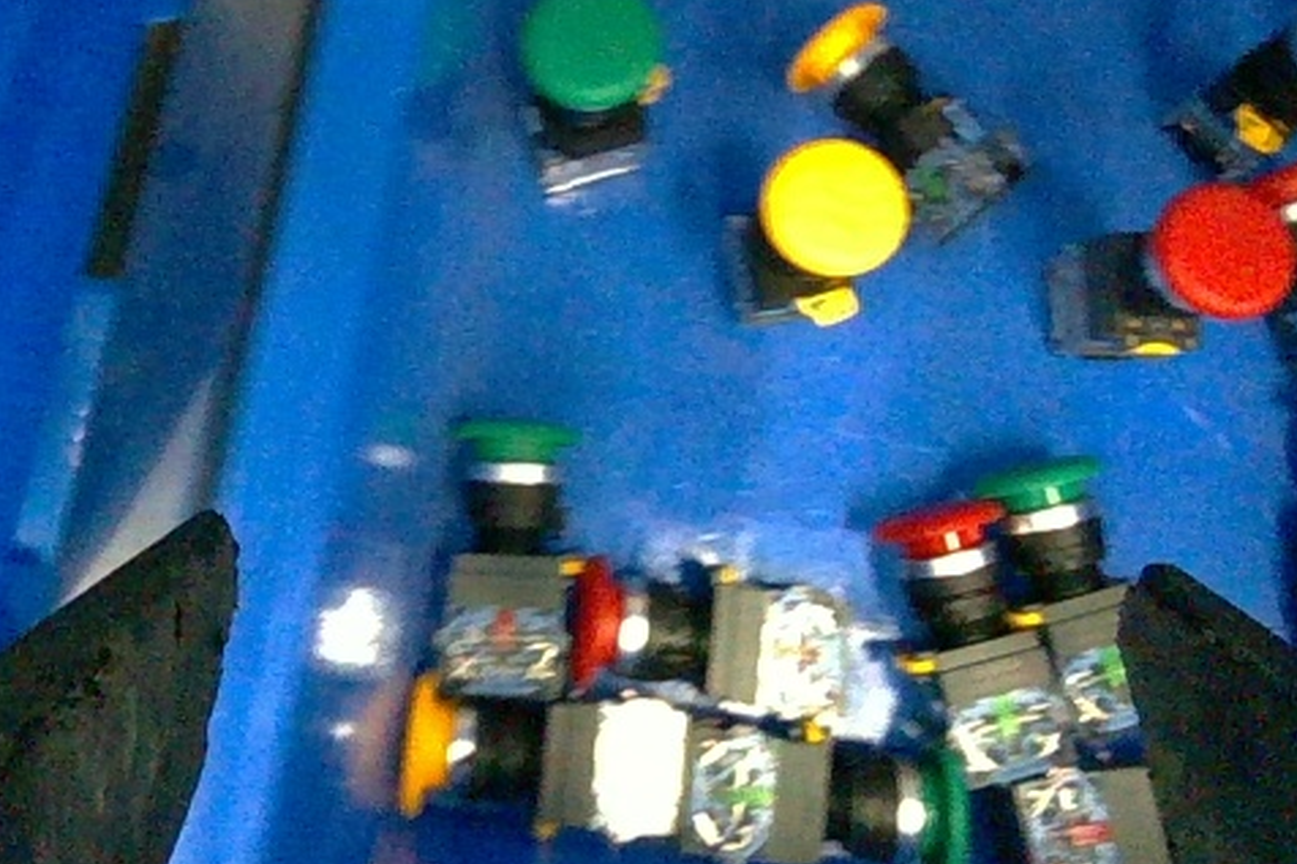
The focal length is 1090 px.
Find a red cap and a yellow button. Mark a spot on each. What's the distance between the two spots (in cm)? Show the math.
Red cap: at (1222, 246), depth ~ 28.3 cm
Yellow button: at (835, 205), depth ~ 28.2 cm
Gap across the image ~ 10.3 cm
Depth gap = 28.3 - 28.2 = 0.1 cm
Total distance = sqrt(gap across the image**2 + depth gap**2) = sqrt(10.3**2 + 0.1**2) = 10.3 cm
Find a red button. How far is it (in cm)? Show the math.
Position in the image: (598, 598)
Edge pixels: (593, 686), (602, 558)
Size in pixels = sqrt((602 - 593)**2 + (686 - 558)**2) = 128 px
Actual size ~ 3.4 cm
Distance from the camera = focal length * actual size / size in pixels = 1090 * 3.4 / 128 = 29.0 cm
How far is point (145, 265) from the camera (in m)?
0.337
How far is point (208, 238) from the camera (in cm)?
34.1
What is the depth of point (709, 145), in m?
0.359
